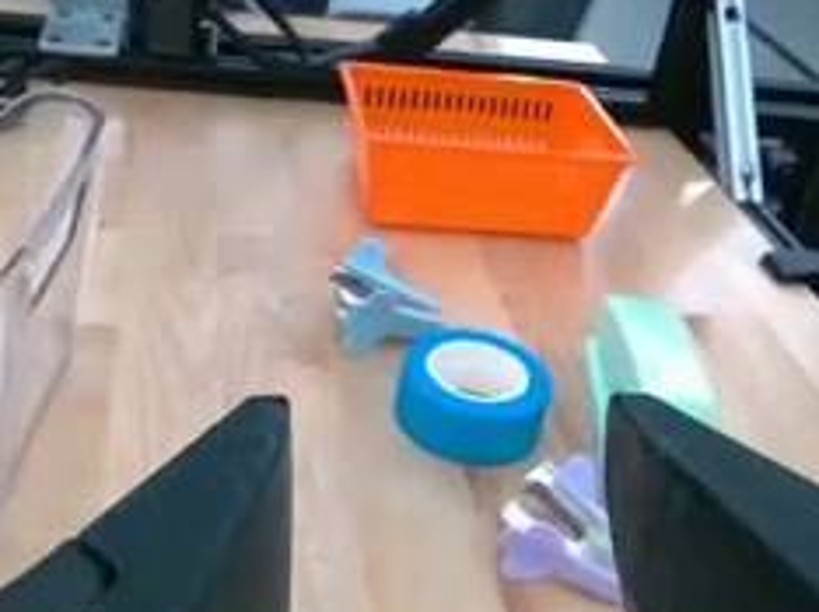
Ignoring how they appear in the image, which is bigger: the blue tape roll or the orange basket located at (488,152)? The orange basket
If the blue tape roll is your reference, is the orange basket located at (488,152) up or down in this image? Up
